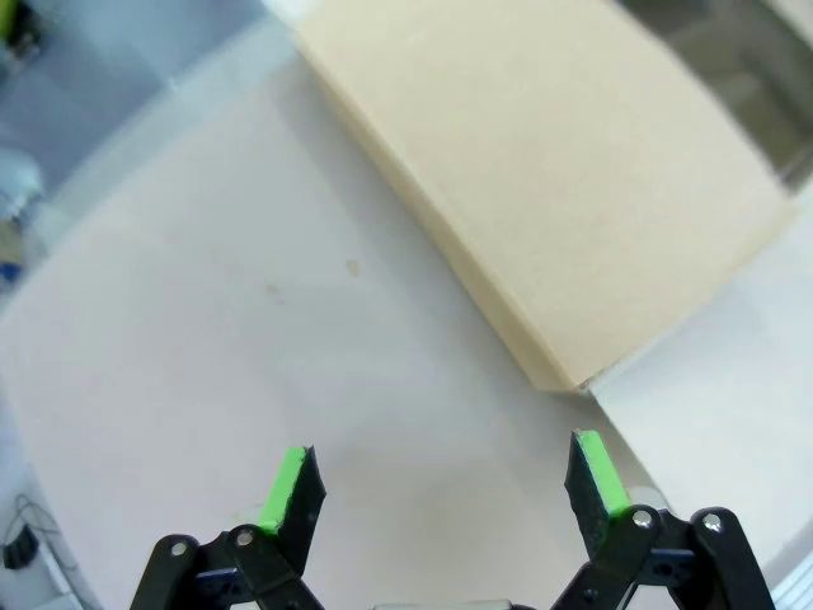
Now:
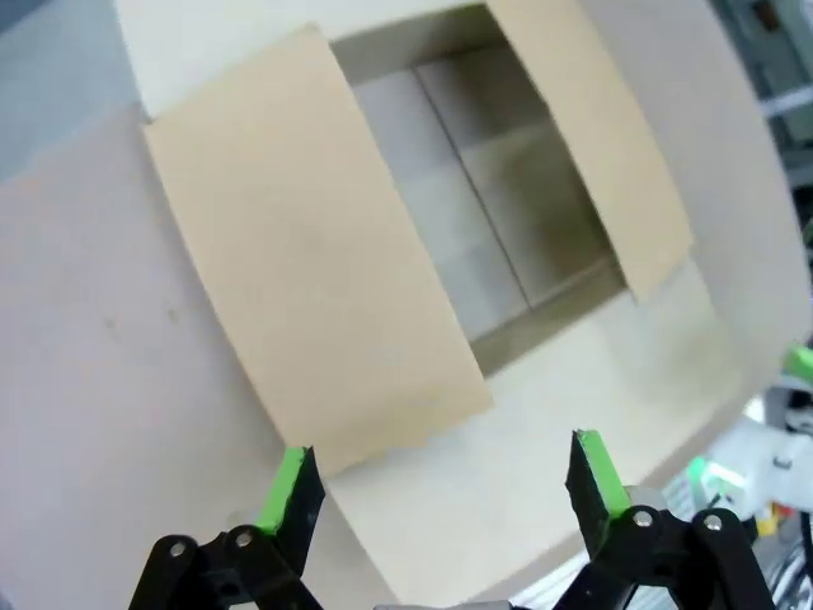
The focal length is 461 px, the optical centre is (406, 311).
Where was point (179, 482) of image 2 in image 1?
[378, 476]
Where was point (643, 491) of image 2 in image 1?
on the gripper
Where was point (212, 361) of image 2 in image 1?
[415, 312]
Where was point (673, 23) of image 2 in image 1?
out of view
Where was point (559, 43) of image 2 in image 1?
out of view
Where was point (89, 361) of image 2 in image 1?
[258, 335]
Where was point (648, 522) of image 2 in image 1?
on the gripper
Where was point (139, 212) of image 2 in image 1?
[307, 164]
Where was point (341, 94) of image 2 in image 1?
out of view
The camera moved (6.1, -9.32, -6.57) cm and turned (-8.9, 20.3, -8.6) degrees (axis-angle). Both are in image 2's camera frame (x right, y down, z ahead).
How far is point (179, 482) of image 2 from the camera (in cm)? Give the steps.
Same point in image 1: (378, 476)
Lens distortion: too large to triangulate
Estimated depth ≈ 34.4 cm
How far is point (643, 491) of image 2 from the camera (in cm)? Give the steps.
Same point in image 1: it moves with the camera, so can't triangulate
Estimated depth ≈ 11.1 cm
